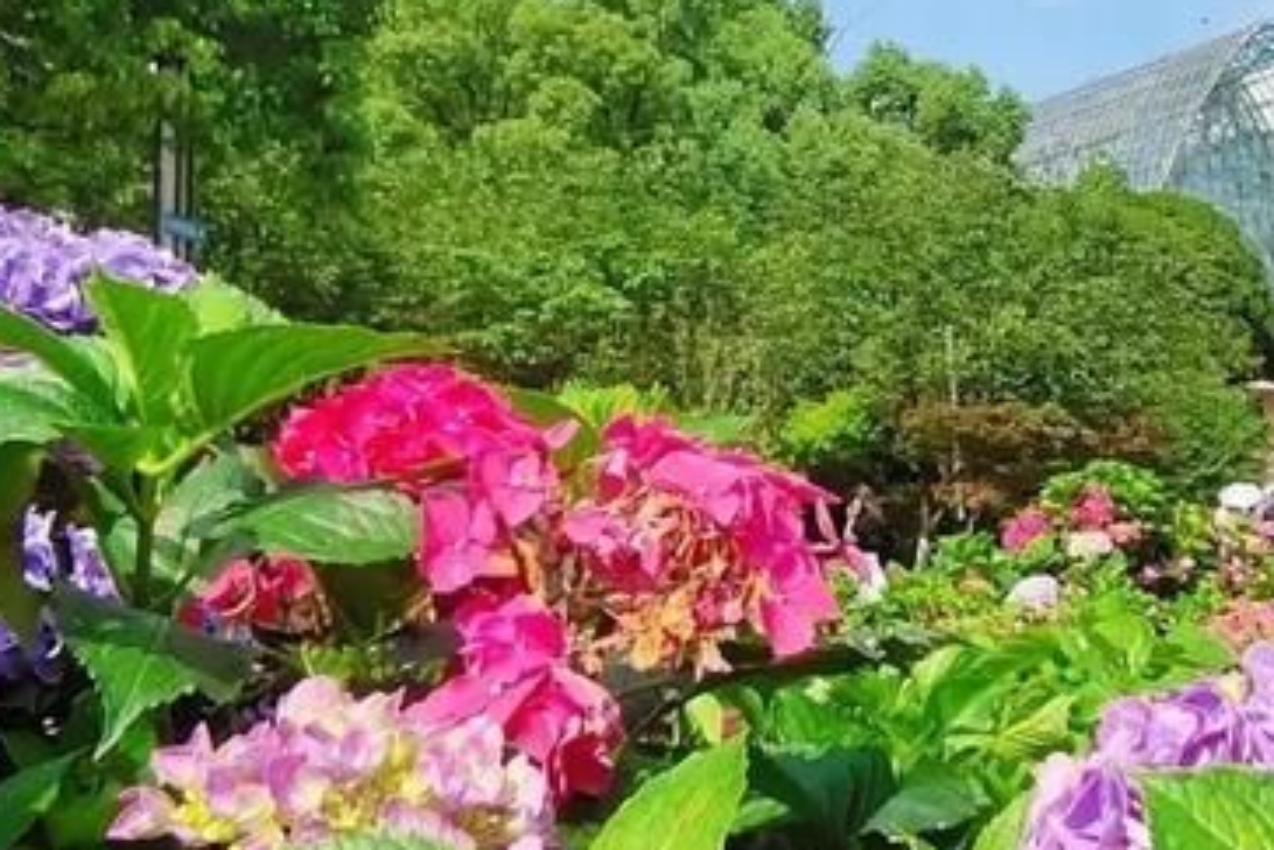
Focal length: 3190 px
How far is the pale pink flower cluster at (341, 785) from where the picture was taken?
124.4 cm
